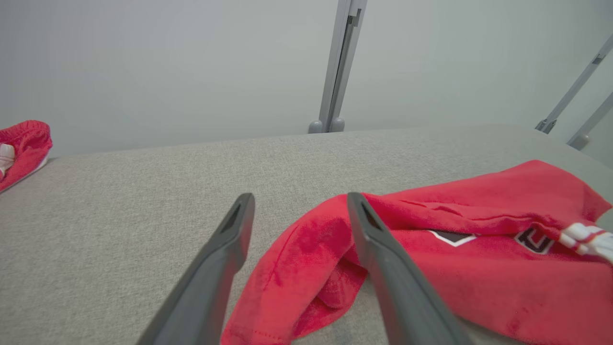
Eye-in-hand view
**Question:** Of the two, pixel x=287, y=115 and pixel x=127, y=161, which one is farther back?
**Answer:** Pixel x=287, y=115.

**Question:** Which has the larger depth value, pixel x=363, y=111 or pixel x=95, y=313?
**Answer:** Pixel x=363, y=111.

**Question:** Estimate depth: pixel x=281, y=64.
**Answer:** 0.528 metres.

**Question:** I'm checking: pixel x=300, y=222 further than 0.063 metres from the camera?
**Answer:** Yes.

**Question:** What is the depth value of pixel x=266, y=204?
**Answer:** 0.225 metres.

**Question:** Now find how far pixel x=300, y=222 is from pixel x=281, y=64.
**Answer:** 0.488 metres.

